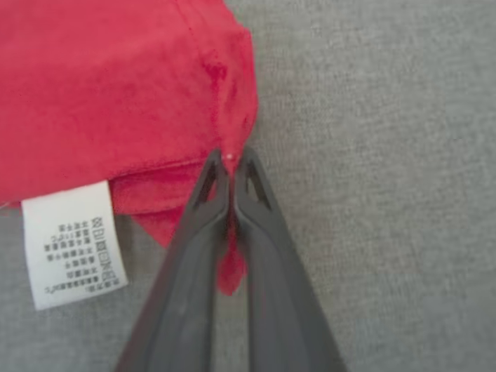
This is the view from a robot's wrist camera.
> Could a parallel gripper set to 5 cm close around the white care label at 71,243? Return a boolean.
True
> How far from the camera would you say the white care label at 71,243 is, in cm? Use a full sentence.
The white care label at 71,243 is at a depth of 10.0 cm.
